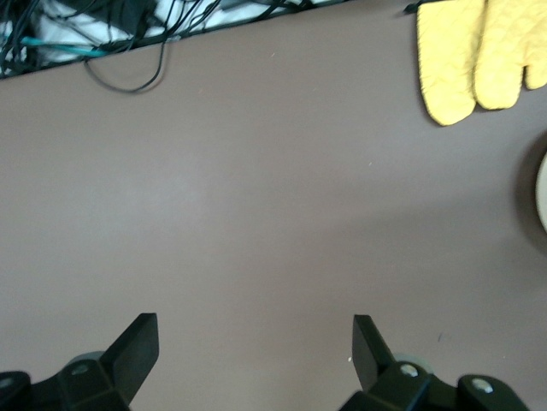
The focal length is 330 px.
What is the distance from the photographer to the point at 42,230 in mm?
654

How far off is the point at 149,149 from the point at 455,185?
1.979 feet

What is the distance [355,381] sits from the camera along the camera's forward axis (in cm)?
67.1

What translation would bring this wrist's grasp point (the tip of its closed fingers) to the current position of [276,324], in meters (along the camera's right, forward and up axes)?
(0.011, 0.499, -0.168)

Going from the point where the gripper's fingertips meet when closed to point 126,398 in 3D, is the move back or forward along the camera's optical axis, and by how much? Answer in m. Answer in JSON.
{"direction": "back", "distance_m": 0.037}

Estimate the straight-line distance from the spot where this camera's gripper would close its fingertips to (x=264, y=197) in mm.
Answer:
493

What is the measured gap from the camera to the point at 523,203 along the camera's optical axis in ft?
2.136

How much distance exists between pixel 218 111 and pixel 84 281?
1.414 feet

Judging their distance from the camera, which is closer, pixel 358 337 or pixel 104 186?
pixel 358 337

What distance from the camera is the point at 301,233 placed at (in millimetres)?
653

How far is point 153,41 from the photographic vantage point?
2.094 feet

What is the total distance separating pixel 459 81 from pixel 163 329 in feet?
2.460

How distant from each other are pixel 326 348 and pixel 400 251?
9.70 inches

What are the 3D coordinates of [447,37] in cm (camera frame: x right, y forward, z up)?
(32.3, 61.9, 32.4)

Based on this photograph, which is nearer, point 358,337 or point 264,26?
point 358,337

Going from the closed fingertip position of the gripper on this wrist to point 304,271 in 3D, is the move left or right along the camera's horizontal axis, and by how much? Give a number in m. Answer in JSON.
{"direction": "right", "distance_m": 0.067}

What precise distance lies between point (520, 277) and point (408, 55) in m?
0.494

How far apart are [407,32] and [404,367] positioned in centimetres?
68.8

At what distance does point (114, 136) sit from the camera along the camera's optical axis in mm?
644

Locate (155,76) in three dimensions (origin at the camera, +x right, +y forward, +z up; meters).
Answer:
(-0.233, 0.638, 0.256)

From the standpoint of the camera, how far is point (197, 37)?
0.635m

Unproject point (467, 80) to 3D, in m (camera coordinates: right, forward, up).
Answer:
(0.363, 0.621, 0.242)

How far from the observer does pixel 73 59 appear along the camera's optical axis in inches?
25.17

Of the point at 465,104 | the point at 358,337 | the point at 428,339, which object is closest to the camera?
the point at 358,337

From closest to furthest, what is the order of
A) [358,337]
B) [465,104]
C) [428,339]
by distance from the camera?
[358,337]
[465,104]
[428,339]

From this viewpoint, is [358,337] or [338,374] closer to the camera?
[358,337]

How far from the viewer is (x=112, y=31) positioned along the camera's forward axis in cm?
63.8
